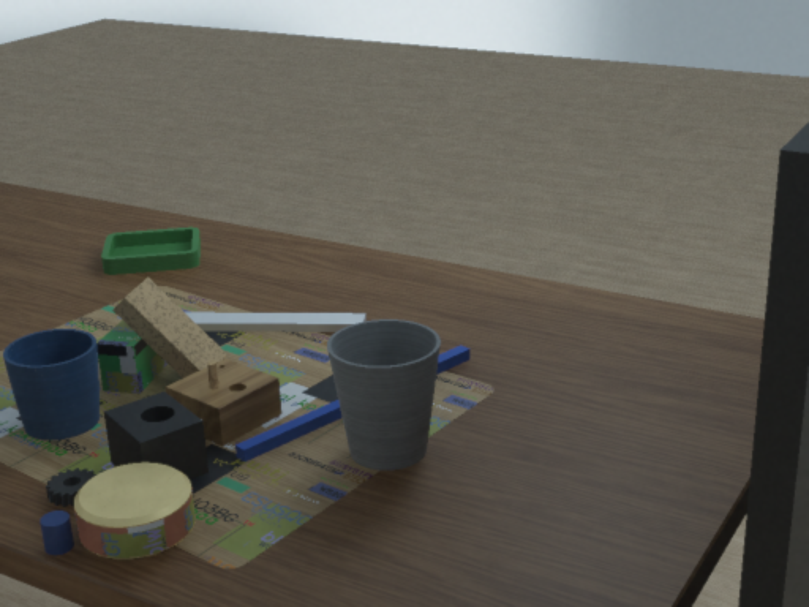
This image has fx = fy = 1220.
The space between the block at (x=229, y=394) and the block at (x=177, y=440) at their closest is 2.0 cm.
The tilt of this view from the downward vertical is 67 degrees.
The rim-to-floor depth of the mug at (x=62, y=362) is 7.0 cm.
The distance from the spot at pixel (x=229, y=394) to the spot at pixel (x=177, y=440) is 8.6 cm.
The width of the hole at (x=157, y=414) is 2.7 cm.
